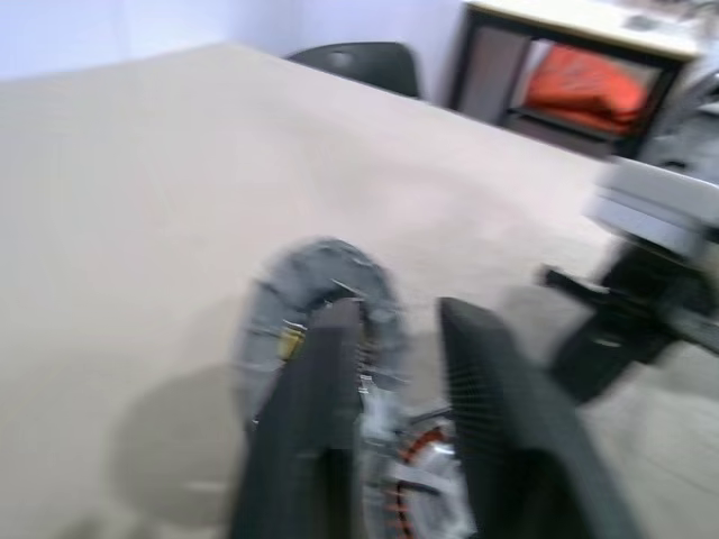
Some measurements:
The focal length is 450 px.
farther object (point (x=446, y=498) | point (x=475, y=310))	point (x=446, y=498)
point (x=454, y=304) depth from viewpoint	0.091 m
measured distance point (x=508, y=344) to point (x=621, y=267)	0.169 m
